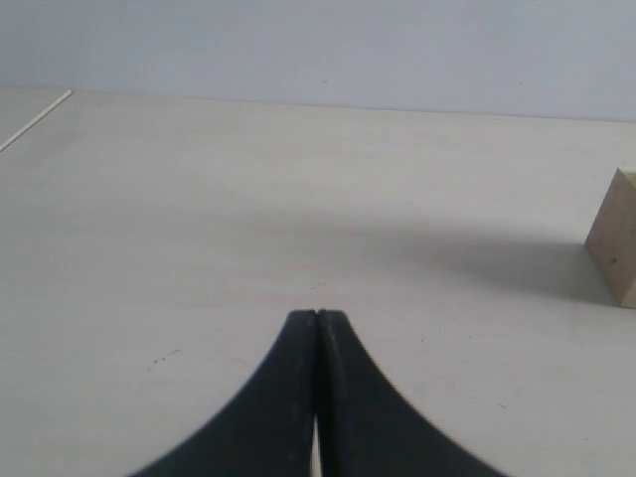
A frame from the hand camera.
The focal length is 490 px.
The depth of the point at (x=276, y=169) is 0.527 meters.
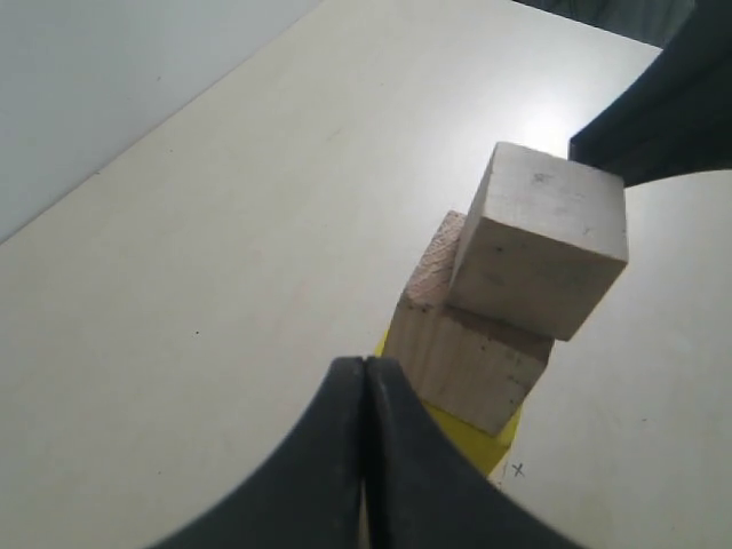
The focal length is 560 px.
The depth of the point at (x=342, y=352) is 0.386 meters.
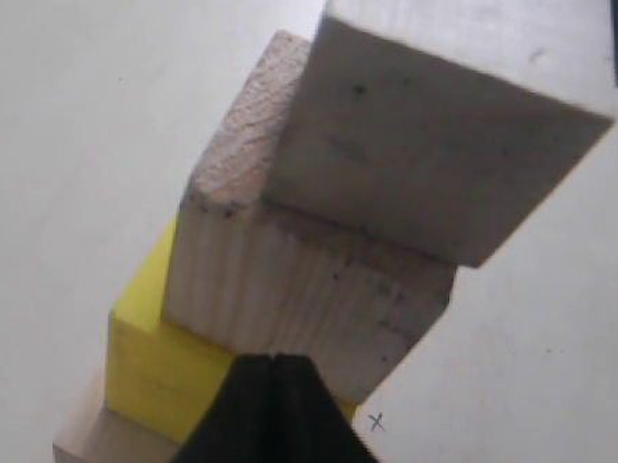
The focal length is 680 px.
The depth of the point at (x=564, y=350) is 0.360 meters.
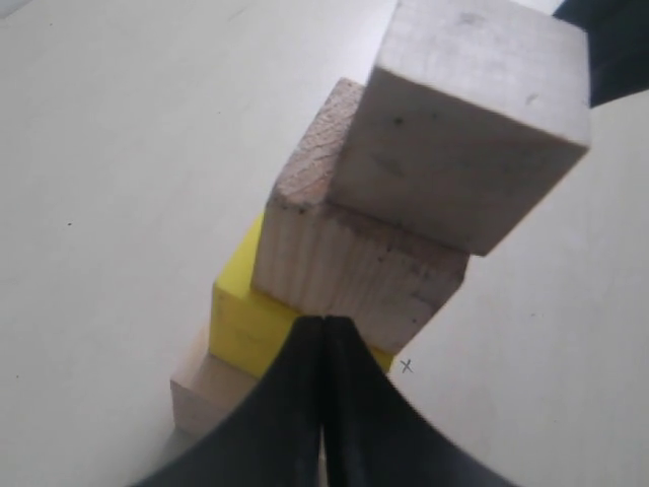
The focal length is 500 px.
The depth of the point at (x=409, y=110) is 0.090 meters.
